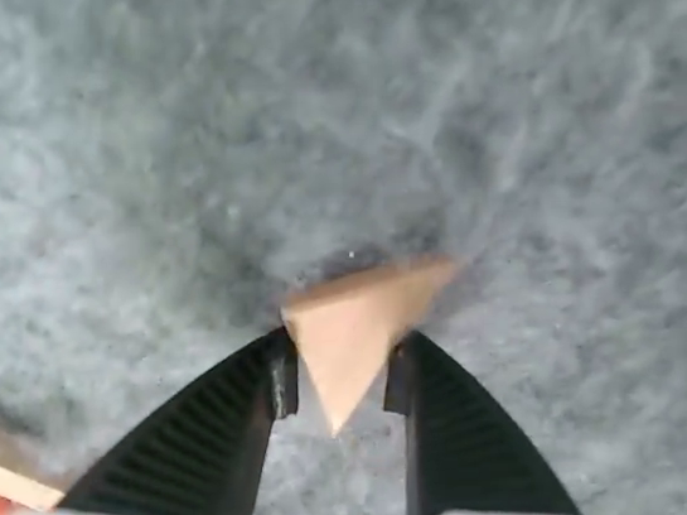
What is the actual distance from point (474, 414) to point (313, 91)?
0.063 meters

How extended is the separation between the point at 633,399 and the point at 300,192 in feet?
0.293

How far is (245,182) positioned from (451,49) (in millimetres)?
44

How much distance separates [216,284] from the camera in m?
0.117

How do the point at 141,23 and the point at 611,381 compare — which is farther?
the point at 611,381

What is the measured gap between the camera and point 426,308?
118 mm

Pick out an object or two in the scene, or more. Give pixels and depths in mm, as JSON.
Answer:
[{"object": "tan triangle", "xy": [361, 311], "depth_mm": 111}]

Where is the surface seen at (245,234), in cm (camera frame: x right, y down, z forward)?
(-1.9, -0.5, 11.2)

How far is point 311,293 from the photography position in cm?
11.6

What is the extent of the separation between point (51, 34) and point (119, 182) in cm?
2.7

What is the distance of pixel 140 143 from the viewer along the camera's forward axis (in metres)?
0.104

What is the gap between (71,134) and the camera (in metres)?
0.104

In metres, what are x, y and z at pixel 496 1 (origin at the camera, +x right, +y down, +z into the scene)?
(0.025, -0.041, 0.092)

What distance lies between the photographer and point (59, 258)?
0.377 ft

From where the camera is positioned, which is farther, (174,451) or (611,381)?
(611,381)

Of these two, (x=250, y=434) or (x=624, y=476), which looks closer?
(x=250, y=434)

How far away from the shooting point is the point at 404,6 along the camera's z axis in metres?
0.093

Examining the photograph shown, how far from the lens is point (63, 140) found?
104 millimetres
